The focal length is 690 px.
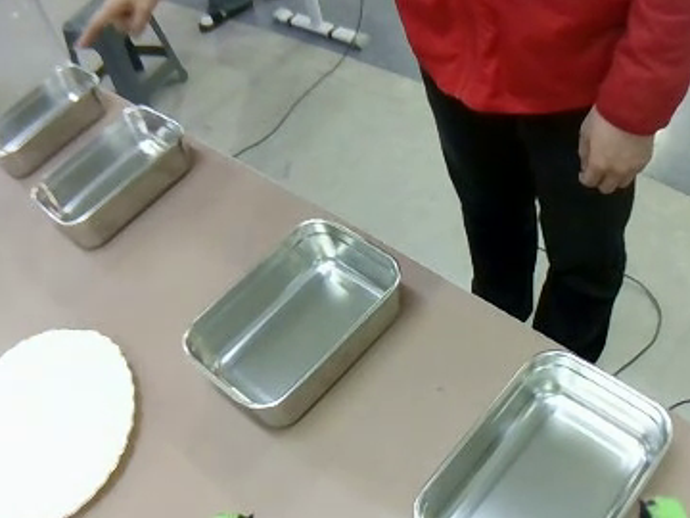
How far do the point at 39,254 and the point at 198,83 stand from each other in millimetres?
1990

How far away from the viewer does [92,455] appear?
0.595 meters

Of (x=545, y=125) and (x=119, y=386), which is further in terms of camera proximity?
(x=545, y=125)

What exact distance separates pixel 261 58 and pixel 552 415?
239.4 cm

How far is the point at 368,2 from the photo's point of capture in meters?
2.806

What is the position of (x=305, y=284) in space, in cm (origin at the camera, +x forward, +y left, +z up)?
(68.1, 3.9, -2.5)

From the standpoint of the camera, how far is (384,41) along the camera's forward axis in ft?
8.473

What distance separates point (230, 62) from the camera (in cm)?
271.3

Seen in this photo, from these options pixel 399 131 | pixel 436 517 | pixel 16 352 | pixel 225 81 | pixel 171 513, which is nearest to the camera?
pixel 436 517

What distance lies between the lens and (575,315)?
117.1 cm

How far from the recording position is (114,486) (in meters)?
0.580

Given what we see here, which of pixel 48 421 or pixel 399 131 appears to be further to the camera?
pixel 399 131

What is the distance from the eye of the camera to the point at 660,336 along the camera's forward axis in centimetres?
153.5

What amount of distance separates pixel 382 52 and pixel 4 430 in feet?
7.122

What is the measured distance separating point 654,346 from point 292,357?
1193mm

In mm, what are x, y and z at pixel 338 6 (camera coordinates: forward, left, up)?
(2823, 44, 1074)

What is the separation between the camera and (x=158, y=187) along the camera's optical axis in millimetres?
808

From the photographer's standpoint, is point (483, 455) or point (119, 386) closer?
point (483, 455)

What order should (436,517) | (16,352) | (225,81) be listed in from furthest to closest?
1. (225,81)
2. (16,352)
3. (436,517)

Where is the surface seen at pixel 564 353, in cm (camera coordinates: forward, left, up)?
(51.6, -17.1, -7.2)

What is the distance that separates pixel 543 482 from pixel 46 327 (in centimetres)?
54.7

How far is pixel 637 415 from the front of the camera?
485mm

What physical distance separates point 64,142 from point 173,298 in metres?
0.384
